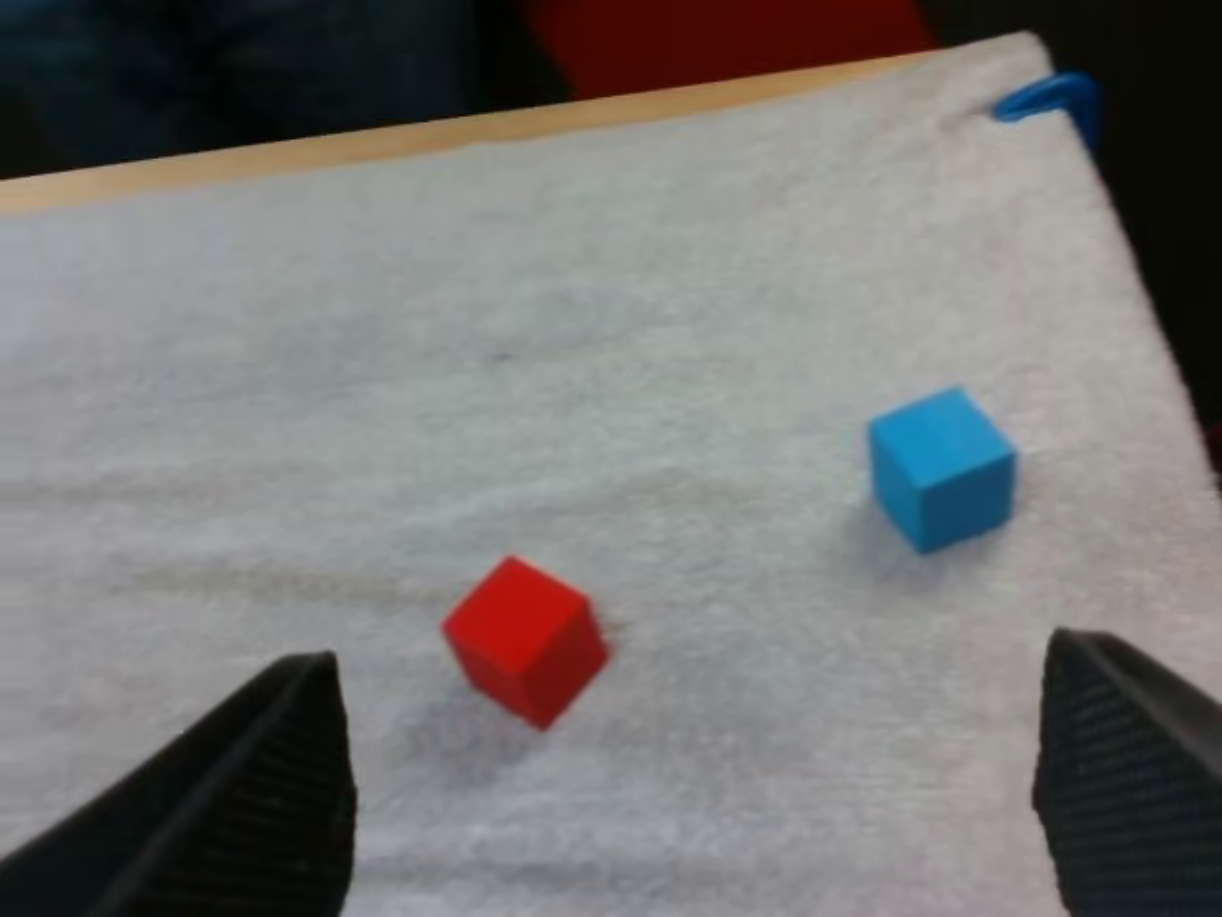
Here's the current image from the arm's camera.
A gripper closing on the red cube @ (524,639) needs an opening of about 5.1 centimetres.
